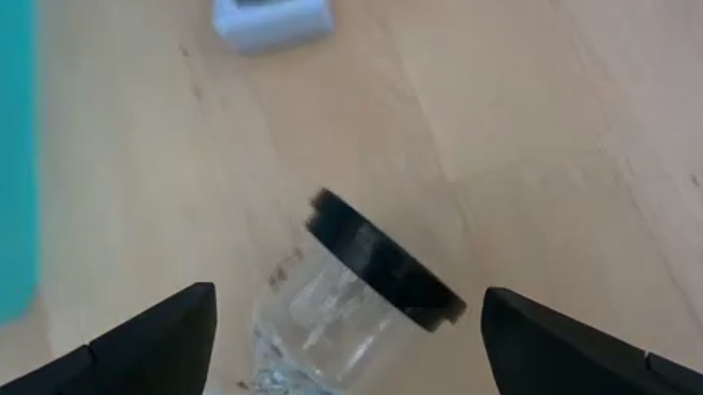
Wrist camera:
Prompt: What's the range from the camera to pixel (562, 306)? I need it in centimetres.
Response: Close to 14cm.

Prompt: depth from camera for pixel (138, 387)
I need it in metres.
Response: About 0.07m.

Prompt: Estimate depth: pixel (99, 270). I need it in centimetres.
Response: Roughly 16cm from the viewpoint.

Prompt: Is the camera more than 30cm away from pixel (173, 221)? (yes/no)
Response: No

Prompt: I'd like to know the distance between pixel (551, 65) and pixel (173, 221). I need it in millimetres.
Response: Roughly 126mm in a straight line.

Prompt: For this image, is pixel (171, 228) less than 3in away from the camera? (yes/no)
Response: No

